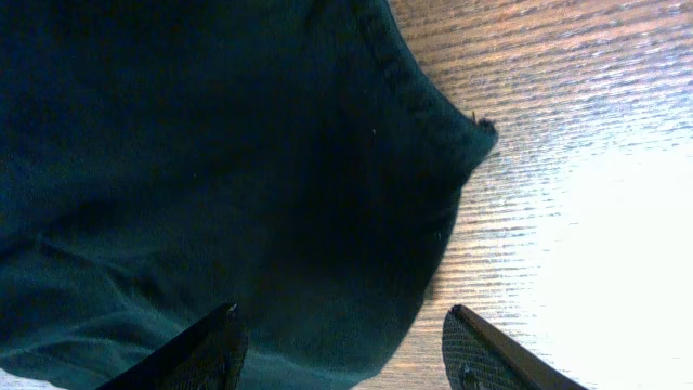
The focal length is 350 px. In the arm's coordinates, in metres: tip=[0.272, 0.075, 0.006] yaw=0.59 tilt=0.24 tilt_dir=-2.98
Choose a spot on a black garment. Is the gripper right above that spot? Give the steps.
Black garment: at (242, 155)
Spot straight below the gripper: (350, 301)
Offset right in the image ~ -0.032 m
Offset up in the image ~ 0.042 m
Image right, in the arm's axes = (cos(yaw), sin(yaw)) = (cos(0.59), sin(0.59)) = (0.831, 0.556)
Image up, in the arm's axes = (-sin(yaw), cos(yaw)) = (-0.556, 0.831)
Move = offset right * image right + offset up * image up = -0.032 * (0.831, 0.556) + 0.042 * (-0.556, 0.831) = (-0.050, 0.017) m
Goal = tip + move = (0.272, 0.075) + (-0.050, 0.017) = (0.222, 0.092) m
Length of the move = sqrt((-0.050)**2 + 0.017**2) = 0.053 m
Lined up (within 0.02 m)? 0.053 >= 0.02, so no
